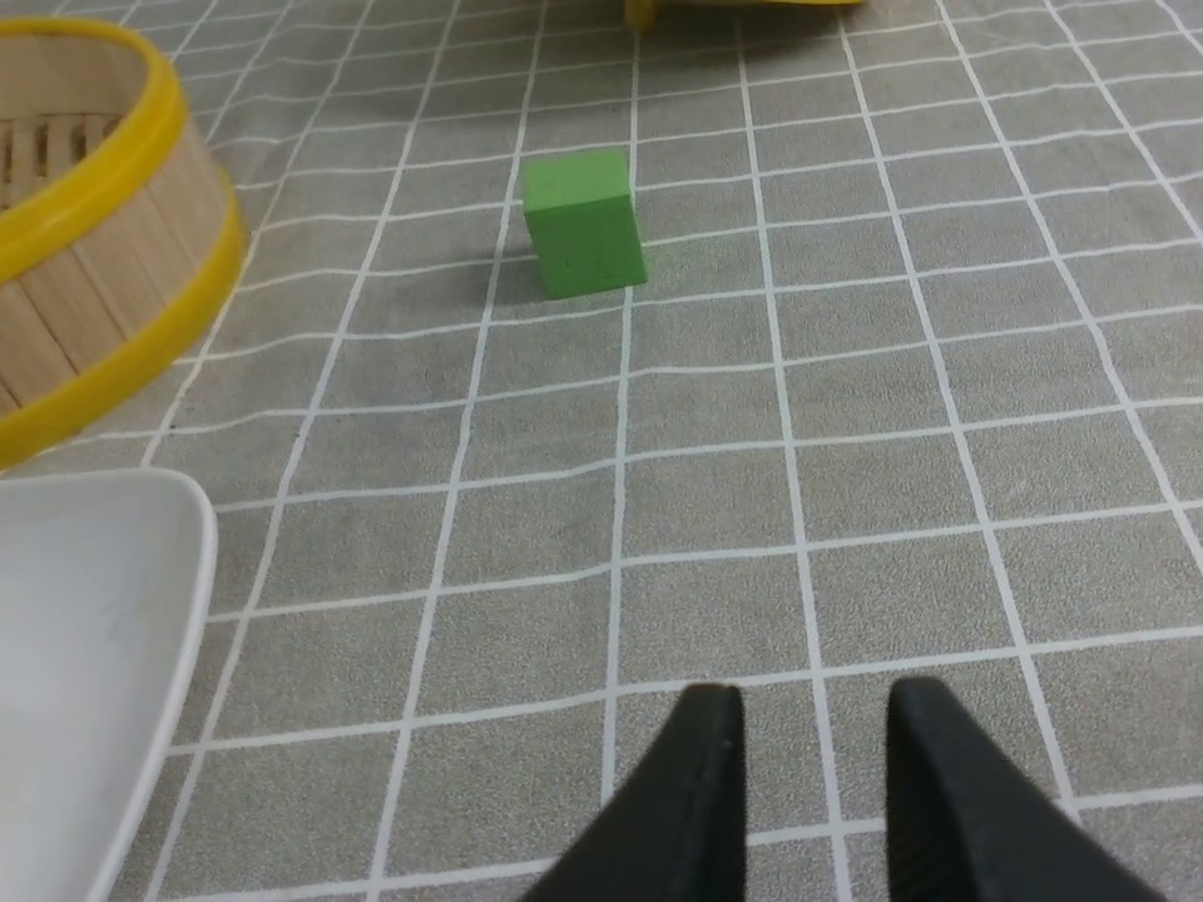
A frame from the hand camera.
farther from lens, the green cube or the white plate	The green cube
